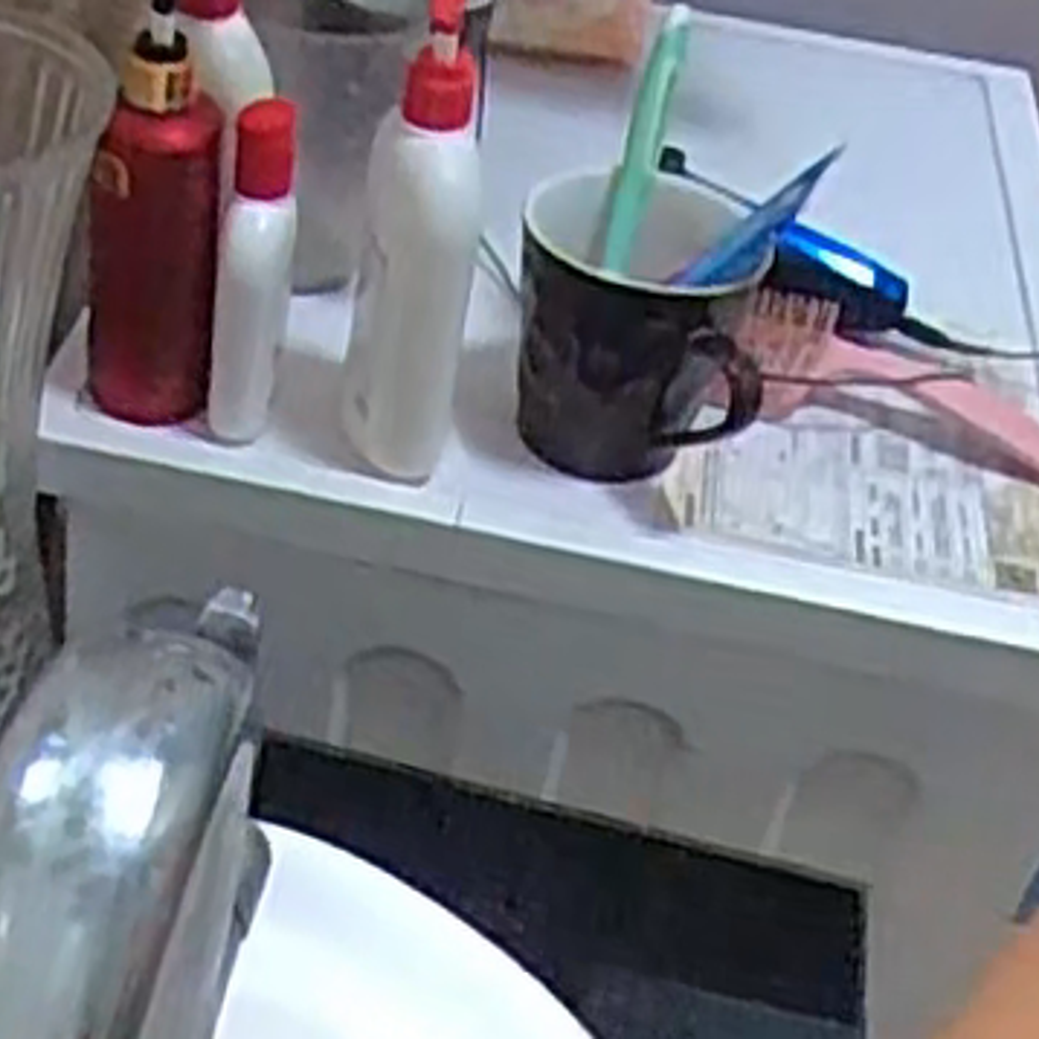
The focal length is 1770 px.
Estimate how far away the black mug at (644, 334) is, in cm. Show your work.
Edge pixels: (603, 170), (603, 484)
Physical span ≈ 13.1 cm
Apparent span = 484 - 170 = 314 px
Depth = focal length · physical span / apparent span = 1770 · 13.1 / 314 = 73.8 cm
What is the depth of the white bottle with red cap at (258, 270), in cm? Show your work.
Edge pixels: (268, 98), (238, 444)
Physical span ≈ 13.9 cm
Apparent span = √((268 - 238)² + (444 - 98)²) = 347 px
Depth = focal length · physical span / apparent span = 1770 · 13.9 / 347 = 70.9 cm
